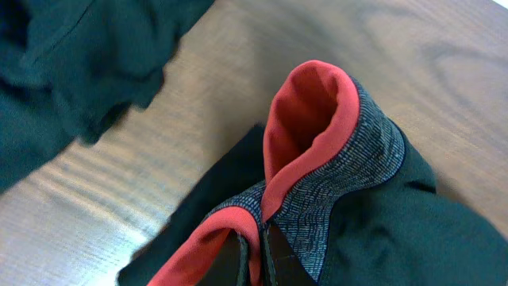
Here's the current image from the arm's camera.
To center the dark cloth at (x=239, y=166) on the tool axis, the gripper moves 0.5 in to the left and 1.2 in down.
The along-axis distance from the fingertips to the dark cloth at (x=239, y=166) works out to 3.9 in.
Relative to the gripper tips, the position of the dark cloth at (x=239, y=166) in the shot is higher.
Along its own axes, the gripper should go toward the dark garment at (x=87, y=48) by 3.9 in to the left and 2.2 in up.
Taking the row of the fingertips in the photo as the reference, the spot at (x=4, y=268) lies below it.
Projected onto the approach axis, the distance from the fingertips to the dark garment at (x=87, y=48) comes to 3.5 in.
